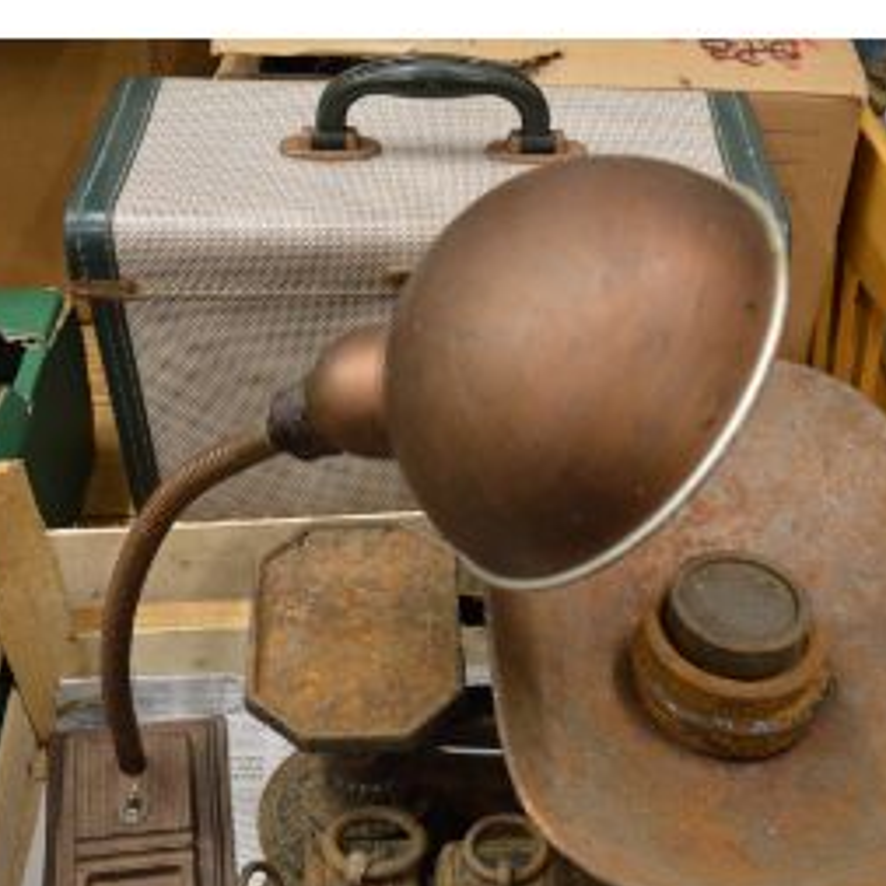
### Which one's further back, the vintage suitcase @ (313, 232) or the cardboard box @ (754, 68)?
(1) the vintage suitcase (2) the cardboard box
2

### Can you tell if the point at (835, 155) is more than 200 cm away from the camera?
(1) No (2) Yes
1

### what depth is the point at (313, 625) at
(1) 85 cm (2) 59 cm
1

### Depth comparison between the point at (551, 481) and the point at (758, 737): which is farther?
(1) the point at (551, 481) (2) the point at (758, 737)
2

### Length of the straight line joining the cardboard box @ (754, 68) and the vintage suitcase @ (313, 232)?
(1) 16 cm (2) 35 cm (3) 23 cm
2

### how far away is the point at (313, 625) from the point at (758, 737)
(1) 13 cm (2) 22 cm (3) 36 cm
2

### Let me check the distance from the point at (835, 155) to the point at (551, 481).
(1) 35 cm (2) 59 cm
2

